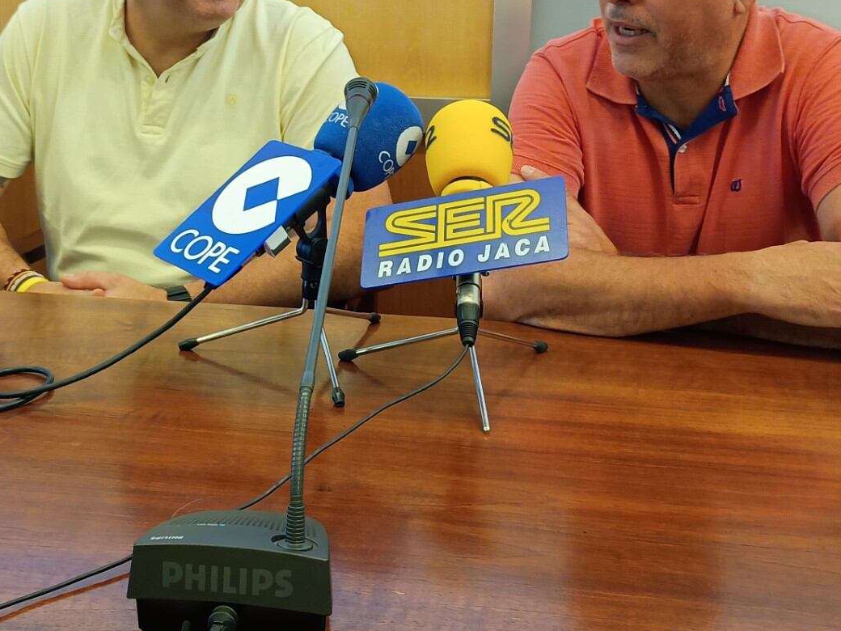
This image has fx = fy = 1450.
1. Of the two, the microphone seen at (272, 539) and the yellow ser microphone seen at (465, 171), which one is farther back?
yellow ser microphone
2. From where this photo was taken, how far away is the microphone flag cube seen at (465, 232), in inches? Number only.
47.8
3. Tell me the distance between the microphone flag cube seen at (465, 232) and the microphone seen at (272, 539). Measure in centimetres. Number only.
35.7
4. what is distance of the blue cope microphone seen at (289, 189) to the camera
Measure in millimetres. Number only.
1312
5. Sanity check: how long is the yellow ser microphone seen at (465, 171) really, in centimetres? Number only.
30.2
